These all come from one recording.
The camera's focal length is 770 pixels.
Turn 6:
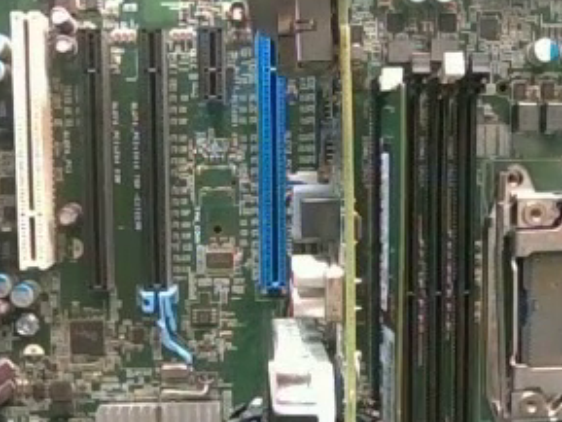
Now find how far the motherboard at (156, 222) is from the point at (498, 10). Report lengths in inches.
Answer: ~5.6 in.
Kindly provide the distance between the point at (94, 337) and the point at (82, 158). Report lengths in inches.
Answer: ~2.5 in.
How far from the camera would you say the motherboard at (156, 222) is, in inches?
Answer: ~10.6 in.
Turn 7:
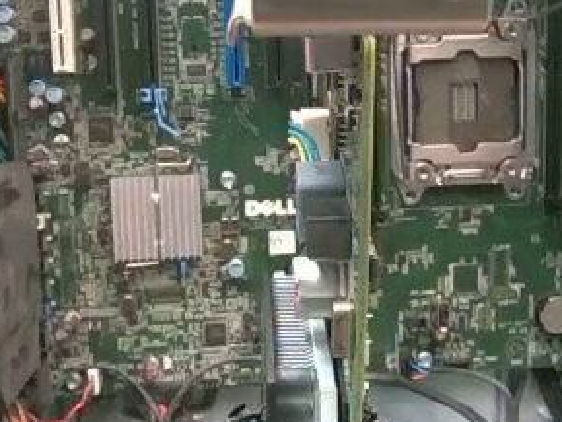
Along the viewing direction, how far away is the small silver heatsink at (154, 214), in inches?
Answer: ~14.9 in.
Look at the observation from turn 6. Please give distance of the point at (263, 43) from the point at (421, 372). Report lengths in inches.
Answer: ~5.1 in.
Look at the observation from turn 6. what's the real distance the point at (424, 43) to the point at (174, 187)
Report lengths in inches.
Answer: ~4.0 in.
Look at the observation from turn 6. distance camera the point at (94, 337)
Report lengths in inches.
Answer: ~10.7 in.
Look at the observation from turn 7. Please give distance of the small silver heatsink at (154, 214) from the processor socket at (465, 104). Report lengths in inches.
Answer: ~6.5 in.
